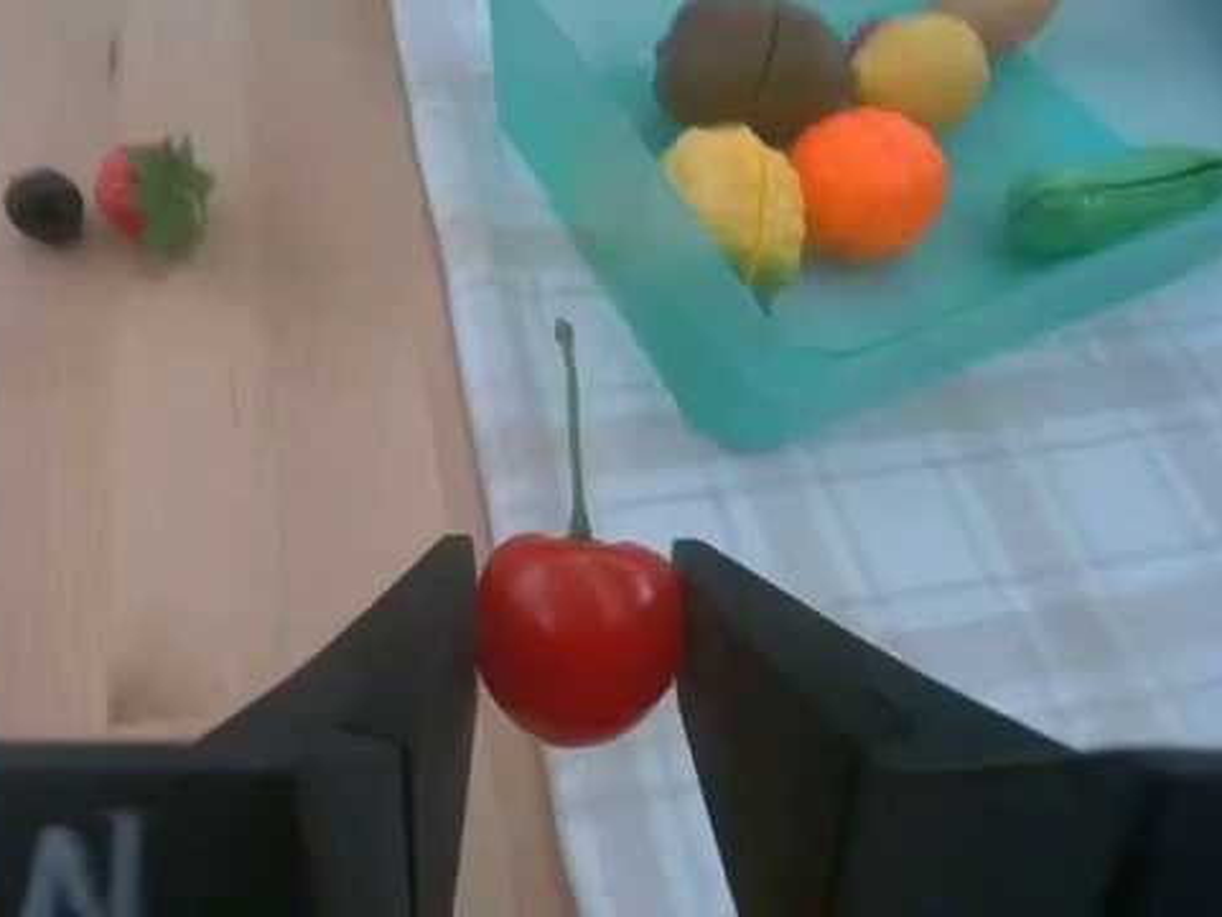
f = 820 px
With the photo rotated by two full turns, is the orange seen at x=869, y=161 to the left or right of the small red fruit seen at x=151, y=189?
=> right
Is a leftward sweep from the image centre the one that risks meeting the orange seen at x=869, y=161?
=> no
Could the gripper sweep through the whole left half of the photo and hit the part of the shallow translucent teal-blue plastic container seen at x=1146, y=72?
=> no
